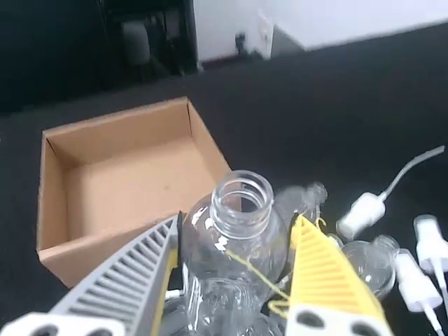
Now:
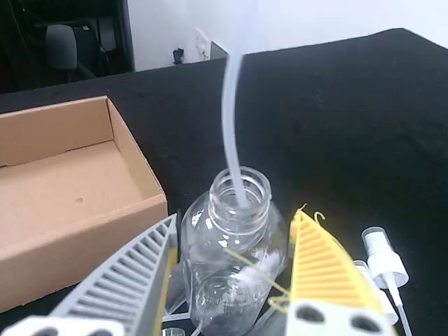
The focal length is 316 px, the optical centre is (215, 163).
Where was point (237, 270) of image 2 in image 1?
moved
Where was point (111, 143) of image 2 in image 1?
[189, 139]
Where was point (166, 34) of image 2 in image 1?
[229, 21]
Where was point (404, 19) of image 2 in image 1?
out of view
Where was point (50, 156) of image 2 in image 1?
[141, 150]
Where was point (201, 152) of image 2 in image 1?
[266, 147]
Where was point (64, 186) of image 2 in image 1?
[154, 176]
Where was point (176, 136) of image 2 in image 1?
[243, 131]
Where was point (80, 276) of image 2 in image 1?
hidden
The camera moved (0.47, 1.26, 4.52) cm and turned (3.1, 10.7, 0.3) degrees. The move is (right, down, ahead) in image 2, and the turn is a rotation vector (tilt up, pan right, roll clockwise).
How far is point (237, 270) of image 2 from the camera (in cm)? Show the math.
In image 1: it moved, so can't triangulate
Depth by eye ≈ 11.6 cm
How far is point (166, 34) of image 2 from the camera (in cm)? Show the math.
In image 1: (229, 21)
Lens distortion: small
Without the rotation = (229, 21) rotated by (-3.1, -10.7, -0.3) degrees = (169, 40)
Parallax in y = 40 - 34 = 6 px, too small to triangulate
Depth by eye ≈ 168.0 cm
